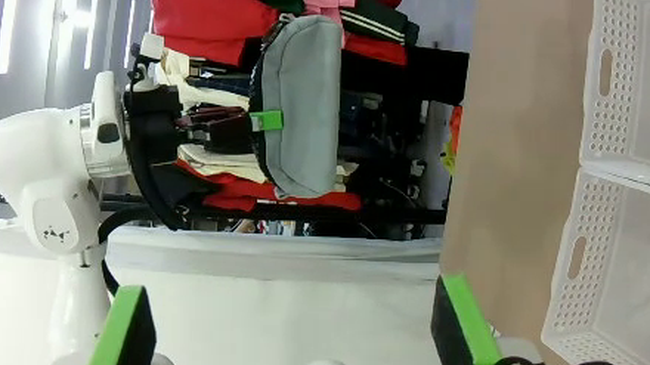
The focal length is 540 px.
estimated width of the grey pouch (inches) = 4
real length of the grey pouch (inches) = 8
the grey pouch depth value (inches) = 24
